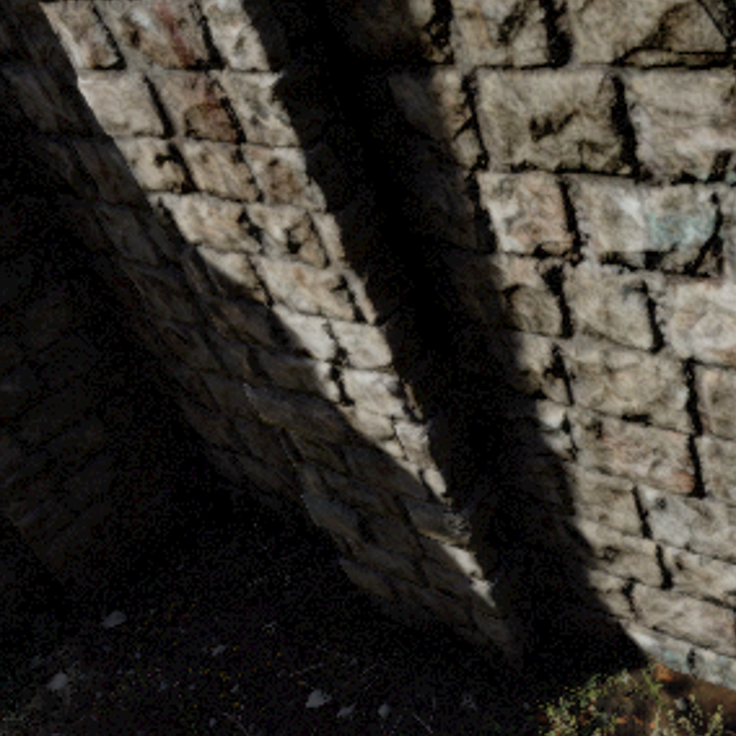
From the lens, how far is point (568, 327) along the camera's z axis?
3.89 m

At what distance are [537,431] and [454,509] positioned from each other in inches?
26.3

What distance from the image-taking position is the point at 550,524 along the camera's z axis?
516 centimetres

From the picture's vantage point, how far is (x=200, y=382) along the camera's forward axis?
6608 millimetres

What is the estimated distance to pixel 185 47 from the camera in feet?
11.5

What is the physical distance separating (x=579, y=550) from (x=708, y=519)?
1070mm

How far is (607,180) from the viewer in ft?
10.4

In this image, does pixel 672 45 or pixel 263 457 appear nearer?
pixel 672 45

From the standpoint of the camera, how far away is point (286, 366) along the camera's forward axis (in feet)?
15.9

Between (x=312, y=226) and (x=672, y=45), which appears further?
(x=312, y=226)

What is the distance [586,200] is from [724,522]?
1.98 metres

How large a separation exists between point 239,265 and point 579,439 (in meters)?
2.00

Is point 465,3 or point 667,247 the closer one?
point 465,3

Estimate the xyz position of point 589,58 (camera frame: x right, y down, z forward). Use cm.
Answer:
(82, -115, 284)

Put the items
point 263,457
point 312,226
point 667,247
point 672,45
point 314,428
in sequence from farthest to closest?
point 263,457, point 314,428, point 312,226, point 667,247, point 672,45

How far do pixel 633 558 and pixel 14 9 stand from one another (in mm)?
4677

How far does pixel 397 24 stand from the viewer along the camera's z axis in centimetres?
326

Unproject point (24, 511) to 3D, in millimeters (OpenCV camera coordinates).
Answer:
(-2427, 966, 6996)

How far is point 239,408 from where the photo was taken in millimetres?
6527

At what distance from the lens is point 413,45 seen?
129 inches

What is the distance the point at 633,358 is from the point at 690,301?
1.66 ft

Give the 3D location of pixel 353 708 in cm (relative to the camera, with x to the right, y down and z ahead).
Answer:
(-1, 222, 615)

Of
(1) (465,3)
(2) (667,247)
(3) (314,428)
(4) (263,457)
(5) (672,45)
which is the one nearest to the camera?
(5) (672,45)
